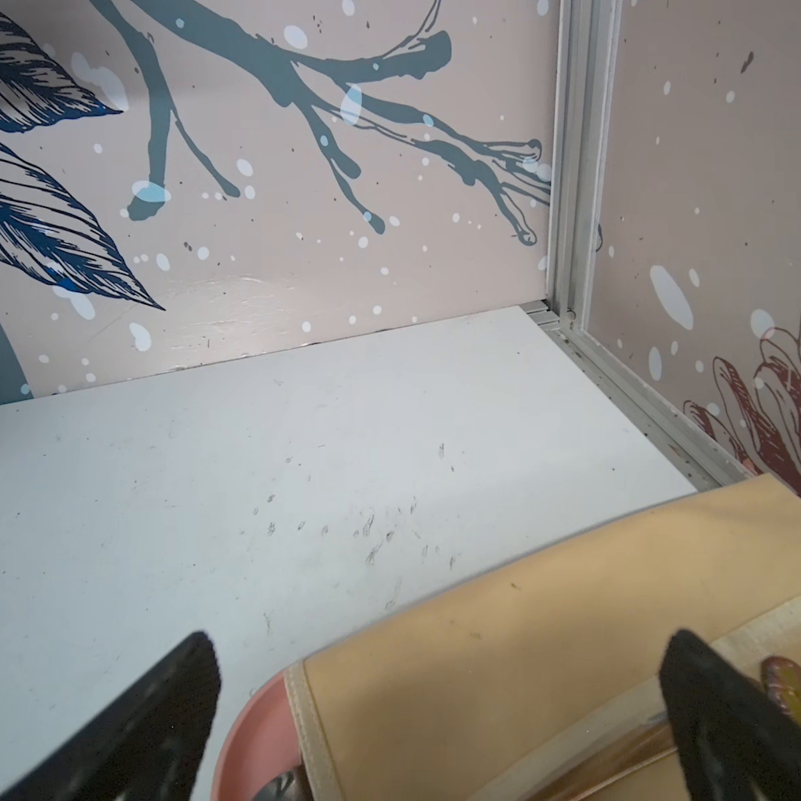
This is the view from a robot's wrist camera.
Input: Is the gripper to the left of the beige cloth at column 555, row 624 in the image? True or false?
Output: True.
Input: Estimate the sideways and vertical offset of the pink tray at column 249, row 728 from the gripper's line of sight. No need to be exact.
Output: Left by 7 cm / down by 10 cm.
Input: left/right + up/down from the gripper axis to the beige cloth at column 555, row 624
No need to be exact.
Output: Right by 5 cm / down by 8 cm.
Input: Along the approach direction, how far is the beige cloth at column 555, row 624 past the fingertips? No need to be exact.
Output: Approx. 7 cm.
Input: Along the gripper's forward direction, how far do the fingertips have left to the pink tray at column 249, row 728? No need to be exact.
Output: Approx. 4 cm.
